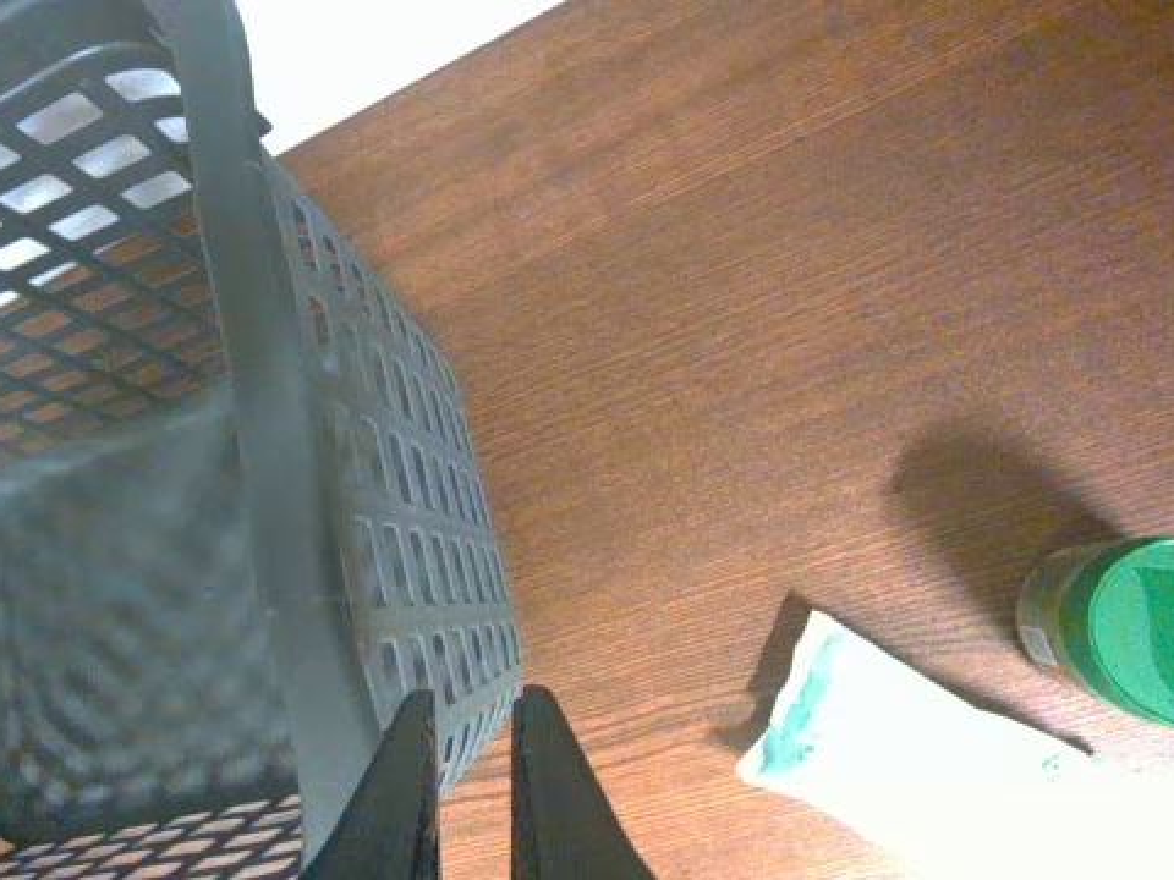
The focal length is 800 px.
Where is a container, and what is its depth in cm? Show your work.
Position in the image: (1148, 609)
Edges: (1147, 539), (1147, 717)
Span in pixels = 717 − 539 = 178 px
Actual span ≈ 6.0 cm
Depth = focal length × actual span / span in pixels = 800 × 6.0 / 178 = 27.0 cm
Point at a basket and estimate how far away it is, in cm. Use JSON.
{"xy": [106, 563], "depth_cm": 48.5}
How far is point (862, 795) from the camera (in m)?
0.342
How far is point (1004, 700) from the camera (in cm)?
34.9
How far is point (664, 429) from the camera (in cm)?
41.6
